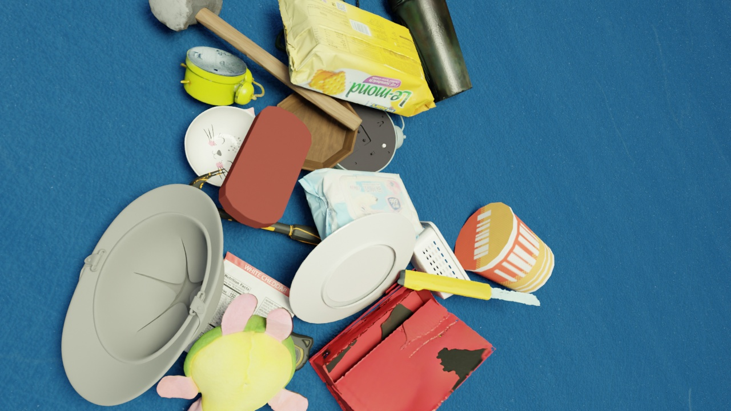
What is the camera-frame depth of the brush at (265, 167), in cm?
70.0
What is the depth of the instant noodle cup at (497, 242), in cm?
87.4
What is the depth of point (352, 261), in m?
0.734
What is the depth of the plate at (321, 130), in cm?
77.3
